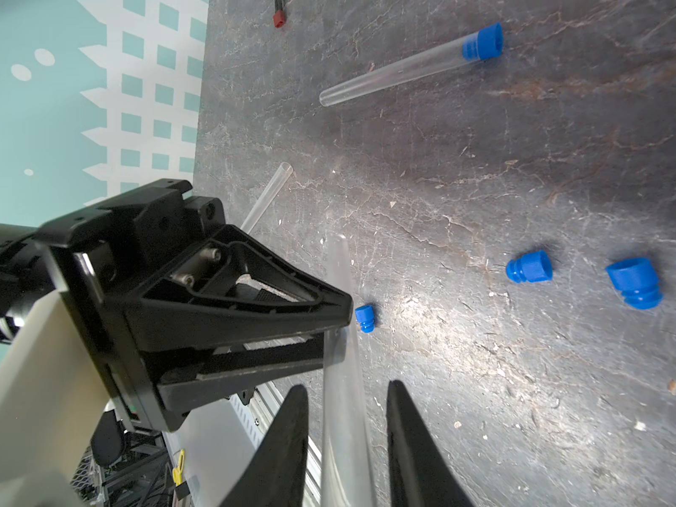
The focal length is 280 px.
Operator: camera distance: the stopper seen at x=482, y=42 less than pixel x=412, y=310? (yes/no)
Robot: Yes
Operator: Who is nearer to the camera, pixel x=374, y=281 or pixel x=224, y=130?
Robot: Pixel x=374, y=281
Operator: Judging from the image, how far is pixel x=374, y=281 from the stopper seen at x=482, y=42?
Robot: 17.8 centimeters
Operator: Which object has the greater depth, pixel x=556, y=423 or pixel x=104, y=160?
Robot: Pixel x=104, y=160
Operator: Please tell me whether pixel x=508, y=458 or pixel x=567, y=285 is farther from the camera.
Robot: Pixel x=508, y=458
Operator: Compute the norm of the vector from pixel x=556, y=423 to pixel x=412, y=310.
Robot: 10.7 centimeters
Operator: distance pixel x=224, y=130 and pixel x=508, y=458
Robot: 49.9 centimeters
